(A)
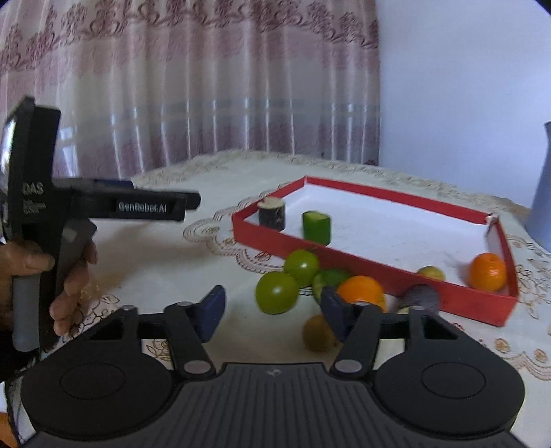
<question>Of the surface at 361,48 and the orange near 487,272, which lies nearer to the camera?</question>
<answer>The orange near 487,272</answer>
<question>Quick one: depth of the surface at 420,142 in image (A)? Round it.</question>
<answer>About 103 cm</answer>
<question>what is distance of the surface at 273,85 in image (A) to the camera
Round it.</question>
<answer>About 97 cm</answer>
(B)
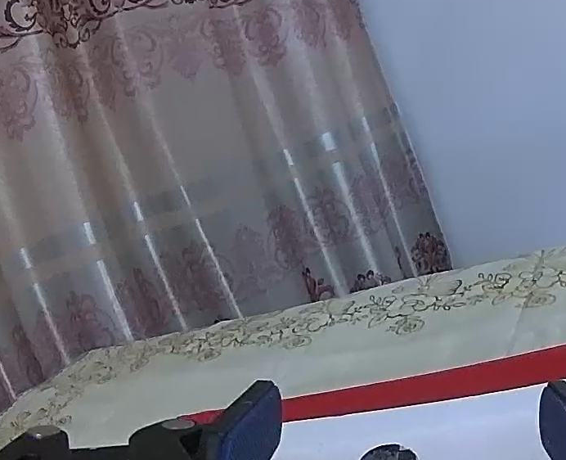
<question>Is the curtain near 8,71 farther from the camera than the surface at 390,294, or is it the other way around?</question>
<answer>The curtain near 8,71</answer>
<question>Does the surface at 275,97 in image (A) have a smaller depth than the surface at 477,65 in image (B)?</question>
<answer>Yes</answer>
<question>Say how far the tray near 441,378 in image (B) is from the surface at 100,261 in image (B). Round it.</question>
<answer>About 81 cm</answer>
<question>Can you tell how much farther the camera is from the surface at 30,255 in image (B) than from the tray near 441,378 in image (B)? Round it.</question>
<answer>About 69 cm</answer>
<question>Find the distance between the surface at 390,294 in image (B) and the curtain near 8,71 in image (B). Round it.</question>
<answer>About 77 cm</answer>
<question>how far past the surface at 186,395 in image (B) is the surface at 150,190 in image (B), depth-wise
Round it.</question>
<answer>About 55 cm</answer>
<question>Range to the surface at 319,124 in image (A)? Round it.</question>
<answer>About 110 cm</answer>
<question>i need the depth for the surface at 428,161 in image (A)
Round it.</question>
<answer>About 102 cm</answer>
